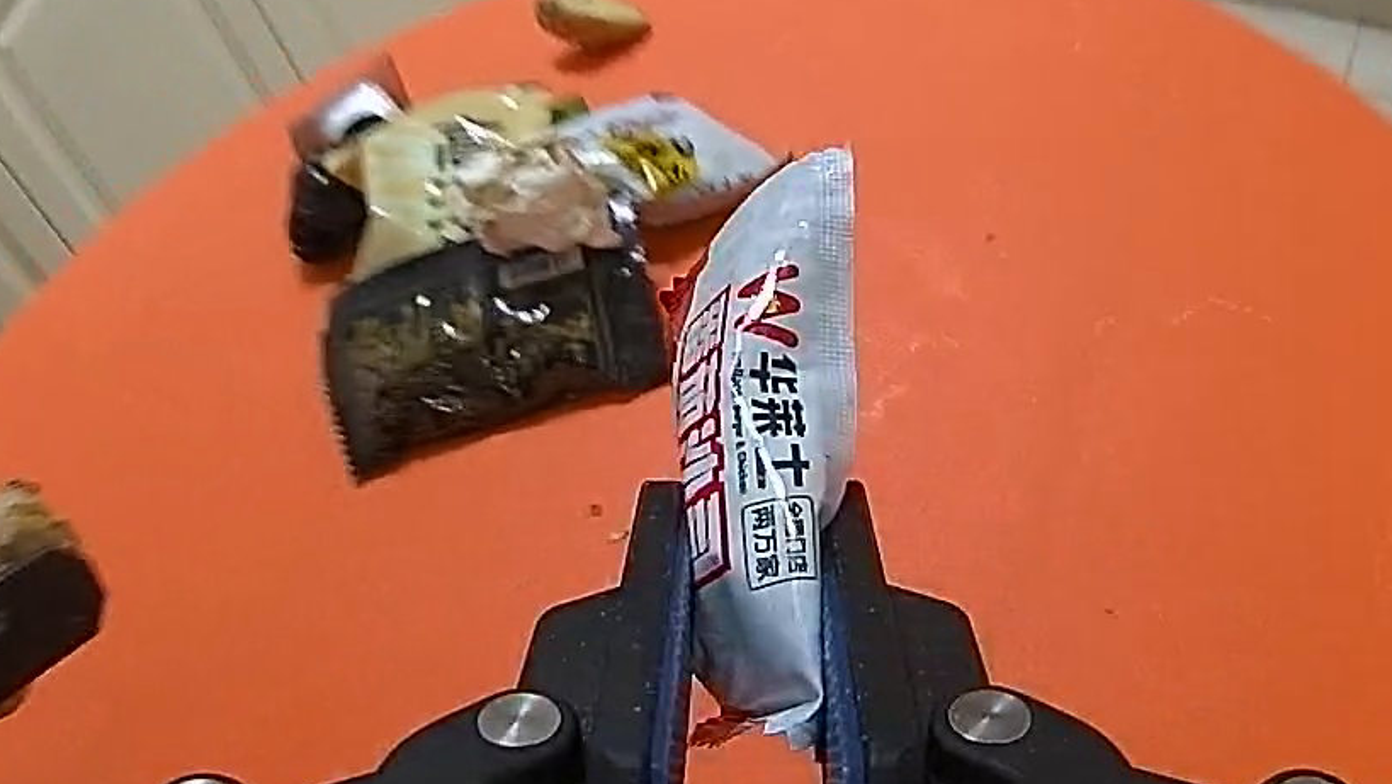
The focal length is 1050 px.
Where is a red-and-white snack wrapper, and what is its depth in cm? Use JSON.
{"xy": [774, 451], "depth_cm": 11.6}
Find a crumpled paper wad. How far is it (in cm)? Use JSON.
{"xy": [541, 204], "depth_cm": 26.8}
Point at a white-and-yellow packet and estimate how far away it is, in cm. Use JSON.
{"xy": [665, 160], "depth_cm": 29.5}
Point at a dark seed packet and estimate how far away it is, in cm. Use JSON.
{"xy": [486, 366], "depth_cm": 26.0}
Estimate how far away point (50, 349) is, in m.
0.367
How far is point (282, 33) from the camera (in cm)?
142.8
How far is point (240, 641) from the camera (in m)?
0.231
